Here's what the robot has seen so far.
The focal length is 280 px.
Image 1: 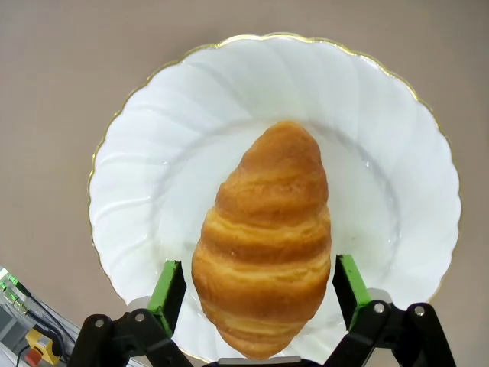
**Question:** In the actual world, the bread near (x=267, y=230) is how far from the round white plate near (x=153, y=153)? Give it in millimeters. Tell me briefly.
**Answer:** 69mm

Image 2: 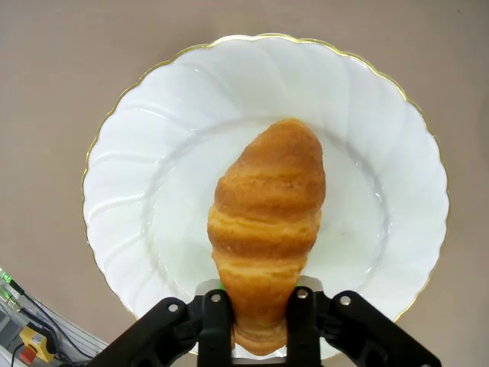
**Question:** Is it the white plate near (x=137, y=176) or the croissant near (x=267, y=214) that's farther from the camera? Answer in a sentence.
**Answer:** The white plate is further.

